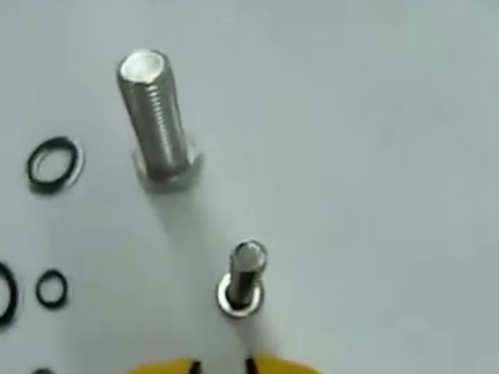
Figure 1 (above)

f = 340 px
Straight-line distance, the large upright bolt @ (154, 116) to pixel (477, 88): 25.0 centimetres.
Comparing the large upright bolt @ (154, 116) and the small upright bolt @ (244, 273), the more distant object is the large upright bolt.
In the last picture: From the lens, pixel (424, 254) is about 15.0 centimetres away.
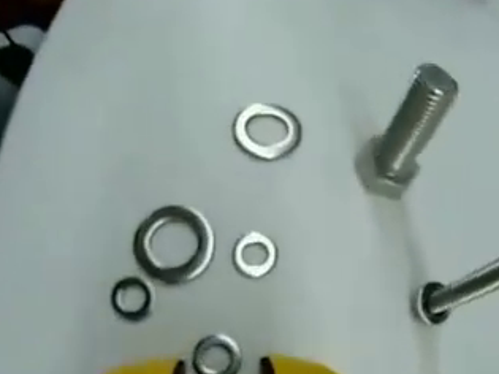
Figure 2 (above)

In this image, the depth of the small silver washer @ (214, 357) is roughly 12.0 centimetres.
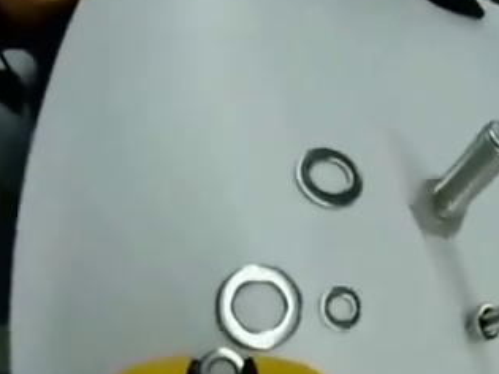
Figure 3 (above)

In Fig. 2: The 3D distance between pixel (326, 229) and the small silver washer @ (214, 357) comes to 7.4 centimetres.
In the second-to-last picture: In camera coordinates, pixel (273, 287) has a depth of 13.6 centimetres.
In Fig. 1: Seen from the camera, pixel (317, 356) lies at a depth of 12.5 centimetres.
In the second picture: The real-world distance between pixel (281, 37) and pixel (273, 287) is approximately 17.0 centimetres.
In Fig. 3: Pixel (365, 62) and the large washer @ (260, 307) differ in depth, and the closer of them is the large washer @ (260, 307).
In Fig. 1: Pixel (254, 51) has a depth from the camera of 20.7 centimetres.
